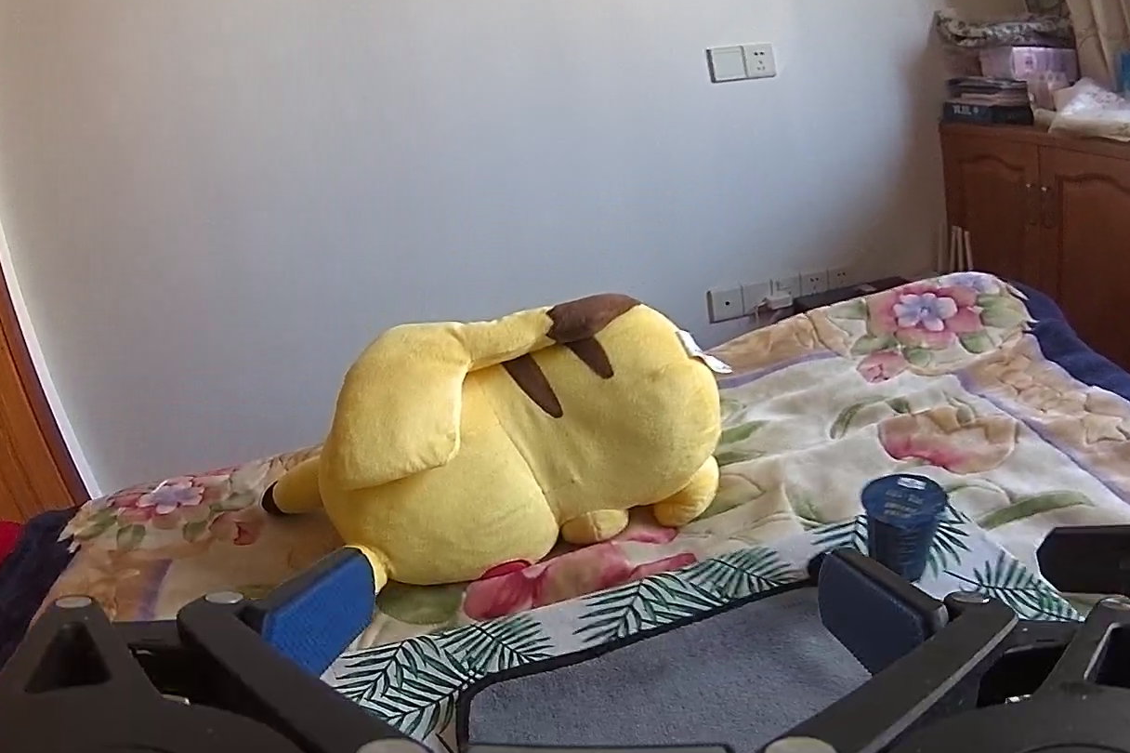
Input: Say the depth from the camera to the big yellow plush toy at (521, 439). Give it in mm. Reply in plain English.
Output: Relative to the camera, the big yellow plush toy at (521, 439) sits at a depth of 603 mm.
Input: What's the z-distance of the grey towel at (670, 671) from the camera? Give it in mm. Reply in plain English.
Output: The photo places the grey towel at (670, 671) at a depth of 439 mm.
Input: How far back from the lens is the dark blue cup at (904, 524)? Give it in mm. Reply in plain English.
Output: The dark blue cup at (904, 524) lies at roughly 453 mm from the camera.
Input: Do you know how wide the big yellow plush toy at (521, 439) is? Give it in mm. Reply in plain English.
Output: Measured across, the big yellow plush toy at (521, 439) comes to 216 mm.
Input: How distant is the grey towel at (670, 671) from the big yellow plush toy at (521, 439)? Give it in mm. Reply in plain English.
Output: The segment joining the big yellow plush toy at (521, 439) and the grey towel at (670, 671) has a length of 249 mm.
